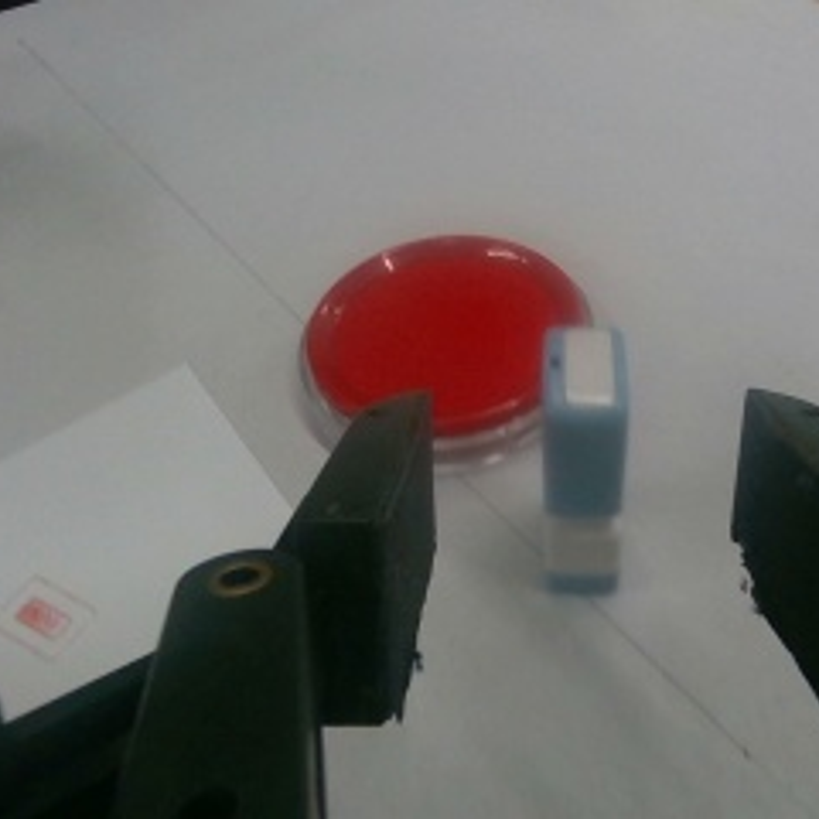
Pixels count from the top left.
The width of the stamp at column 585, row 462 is 1.4cm.
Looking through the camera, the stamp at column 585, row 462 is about 13.4cm away.
